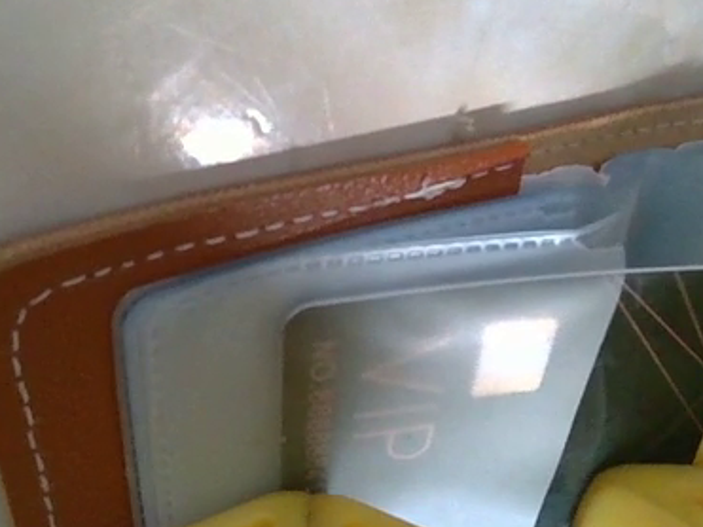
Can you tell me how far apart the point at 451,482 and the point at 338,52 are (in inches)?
2.31

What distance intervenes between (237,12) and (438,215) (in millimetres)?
31

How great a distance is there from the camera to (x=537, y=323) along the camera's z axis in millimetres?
84

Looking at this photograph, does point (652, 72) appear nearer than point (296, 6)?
No

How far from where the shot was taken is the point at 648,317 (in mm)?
87

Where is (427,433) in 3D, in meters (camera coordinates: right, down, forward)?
(0.009, 0.020, 0.091)

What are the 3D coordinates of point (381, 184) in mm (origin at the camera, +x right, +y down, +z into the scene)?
(3, -8, 73)

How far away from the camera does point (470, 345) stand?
84mm

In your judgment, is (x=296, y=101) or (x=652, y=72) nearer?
(x=296, y=101)

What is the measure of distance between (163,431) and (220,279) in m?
0.017

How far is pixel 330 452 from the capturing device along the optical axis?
0.286ft

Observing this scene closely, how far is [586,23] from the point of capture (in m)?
0.081

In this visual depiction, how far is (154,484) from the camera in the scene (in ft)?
0.248

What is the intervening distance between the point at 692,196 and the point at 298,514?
6.3 cm

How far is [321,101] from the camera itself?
67mm

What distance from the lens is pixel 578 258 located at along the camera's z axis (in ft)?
0.275

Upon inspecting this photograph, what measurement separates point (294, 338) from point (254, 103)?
0.024 meters

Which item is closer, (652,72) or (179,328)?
(179,328)

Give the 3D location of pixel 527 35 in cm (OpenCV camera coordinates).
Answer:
(1.8, -2.3, 7.7)

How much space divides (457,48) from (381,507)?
5.8 centimetres

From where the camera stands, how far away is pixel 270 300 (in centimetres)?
7.1
